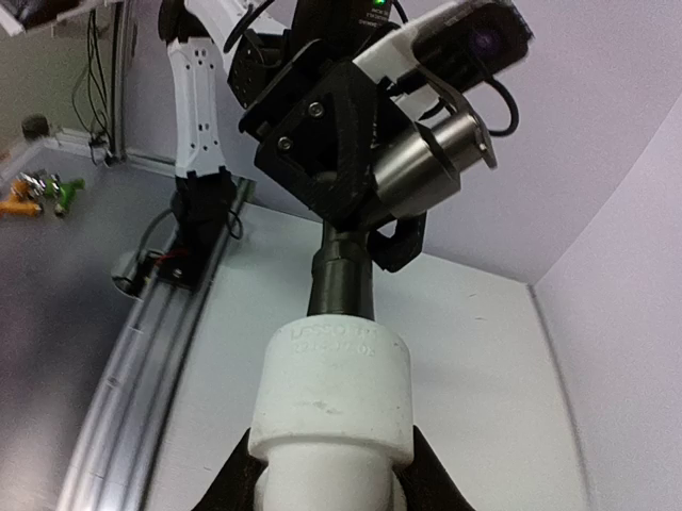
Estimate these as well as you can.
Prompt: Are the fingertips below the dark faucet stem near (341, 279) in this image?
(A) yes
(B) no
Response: (A)

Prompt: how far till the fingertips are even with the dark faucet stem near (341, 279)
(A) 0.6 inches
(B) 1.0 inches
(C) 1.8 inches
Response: (B)

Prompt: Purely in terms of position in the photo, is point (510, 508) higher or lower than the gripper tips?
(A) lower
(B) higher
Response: (A)

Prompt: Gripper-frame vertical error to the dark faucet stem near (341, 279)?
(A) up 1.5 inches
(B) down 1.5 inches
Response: (A)

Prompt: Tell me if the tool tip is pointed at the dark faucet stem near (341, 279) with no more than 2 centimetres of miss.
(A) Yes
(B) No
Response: (B)

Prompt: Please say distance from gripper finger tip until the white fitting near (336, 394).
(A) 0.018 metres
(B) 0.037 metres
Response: (B)

